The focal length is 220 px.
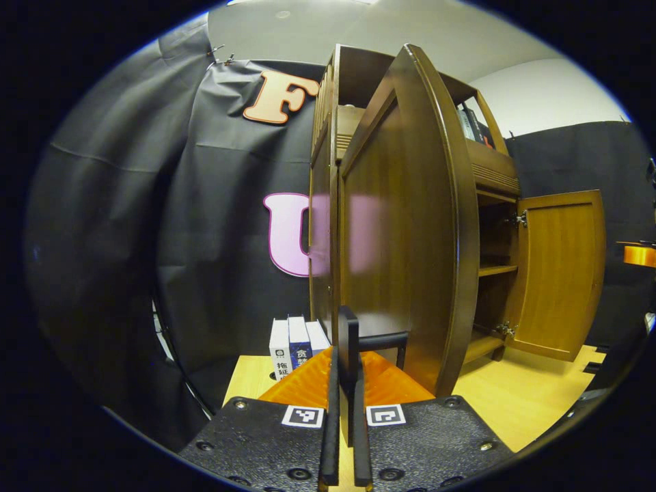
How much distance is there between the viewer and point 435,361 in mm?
95

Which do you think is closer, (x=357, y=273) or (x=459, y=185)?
(x=459, y=185)

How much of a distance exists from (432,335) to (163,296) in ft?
1.94

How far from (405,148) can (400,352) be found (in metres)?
0.17

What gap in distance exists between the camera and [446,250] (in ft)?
0.33

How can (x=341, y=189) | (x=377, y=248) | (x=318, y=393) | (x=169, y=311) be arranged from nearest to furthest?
1. (x=318, y=393)
2. (x=377, y=248)
3. (x=341, y=189)
4. (x=169, y=311)

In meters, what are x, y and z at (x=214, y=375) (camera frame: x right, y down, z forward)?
(-0.369, 0.457, 0.507)

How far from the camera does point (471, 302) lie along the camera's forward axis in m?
0.09

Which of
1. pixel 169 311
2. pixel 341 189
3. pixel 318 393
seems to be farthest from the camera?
pixel 169 311

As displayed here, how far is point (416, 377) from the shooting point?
10.7 centimetres

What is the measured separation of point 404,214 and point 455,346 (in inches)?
4.23

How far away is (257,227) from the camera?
642 mm

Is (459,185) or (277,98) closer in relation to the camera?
(459,185)

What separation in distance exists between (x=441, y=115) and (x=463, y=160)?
0.04m

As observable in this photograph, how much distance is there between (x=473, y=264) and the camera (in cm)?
9.4

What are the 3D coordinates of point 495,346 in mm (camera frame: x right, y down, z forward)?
(502, 346, 449)

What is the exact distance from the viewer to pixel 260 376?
523mm

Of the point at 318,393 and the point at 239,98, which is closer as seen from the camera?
the point at 318,393

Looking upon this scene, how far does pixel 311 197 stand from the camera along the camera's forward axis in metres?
0.62

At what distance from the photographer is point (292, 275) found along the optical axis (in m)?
0.69

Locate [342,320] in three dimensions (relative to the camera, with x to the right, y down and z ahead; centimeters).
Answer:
(0.8, 5.1, 12.5)

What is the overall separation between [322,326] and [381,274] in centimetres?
30.4

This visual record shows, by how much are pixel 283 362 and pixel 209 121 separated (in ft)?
2.47
